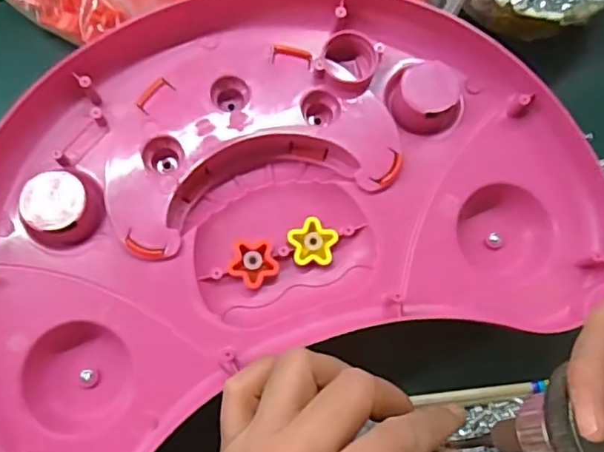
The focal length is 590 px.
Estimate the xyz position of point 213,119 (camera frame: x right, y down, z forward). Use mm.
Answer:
(-48, -58, 322)

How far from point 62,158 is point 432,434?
0.229 m

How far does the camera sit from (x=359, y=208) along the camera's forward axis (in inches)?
12.81

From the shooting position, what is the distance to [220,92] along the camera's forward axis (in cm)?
33.2

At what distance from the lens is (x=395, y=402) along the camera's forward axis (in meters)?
0.250

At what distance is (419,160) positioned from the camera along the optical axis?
329mm

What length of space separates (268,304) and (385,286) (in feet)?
0.207

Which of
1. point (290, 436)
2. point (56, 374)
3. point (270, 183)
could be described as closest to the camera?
point (290, 436)

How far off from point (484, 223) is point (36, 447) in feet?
0.871

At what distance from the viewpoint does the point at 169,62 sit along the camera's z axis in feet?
1.093

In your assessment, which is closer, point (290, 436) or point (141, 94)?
point (290, 436)

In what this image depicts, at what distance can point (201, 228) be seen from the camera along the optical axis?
12.43 inches

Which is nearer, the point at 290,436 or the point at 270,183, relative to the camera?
the point at 290,436

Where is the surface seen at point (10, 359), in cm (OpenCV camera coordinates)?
(-14.5, 6.6, 28.8)

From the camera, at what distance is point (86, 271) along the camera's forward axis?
1.000 ft

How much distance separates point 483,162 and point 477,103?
37 mm

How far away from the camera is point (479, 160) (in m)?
0.332

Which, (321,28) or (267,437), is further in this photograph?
(321,28)

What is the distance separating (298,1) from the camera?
13.46 inches

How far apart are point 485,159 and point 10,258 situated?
0.854 ft

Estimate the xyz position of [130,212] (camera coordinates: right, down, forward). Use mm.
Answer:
(-90, -7, 308)

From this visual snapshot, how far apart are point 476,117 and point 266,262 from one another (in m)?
0.144

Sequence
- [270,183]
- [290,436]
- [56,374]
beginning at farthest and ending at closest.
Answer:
[270,183]
[56,374]
[290,436]
